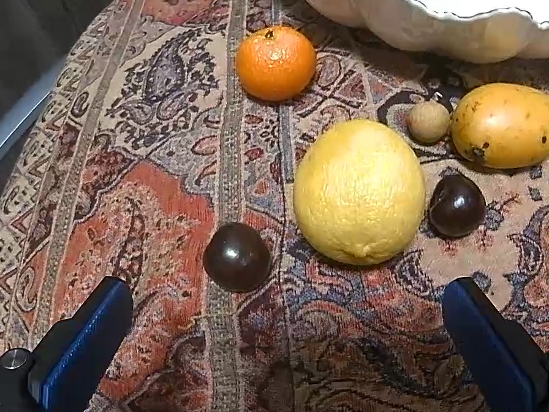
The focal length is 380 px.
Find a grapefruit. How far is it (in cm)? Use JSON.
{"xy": [356, 192], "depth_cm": 13.3}
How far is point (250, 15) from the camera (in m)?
0.282
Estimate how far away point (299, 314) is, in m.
0.153
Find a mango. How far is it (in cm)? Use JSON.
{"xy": [507, 125], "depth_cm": 16.0}
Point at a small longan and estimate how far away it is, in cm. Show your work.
Pixel: (429, 122)
Endpoints: (424, 100), (433, 145)
Size in the image = √((433 - 424)² + (145 - 100)²) = 46 px
Actual size ≈ 2.4 cm
Depth = focal length × actual size / size in the image = 380 × 2.4 / 46 = 19.8 cm
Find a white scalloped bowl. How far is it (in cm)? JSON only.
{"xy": [507, 24], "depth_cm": 15.7}
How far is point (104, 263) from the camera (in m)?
0.176
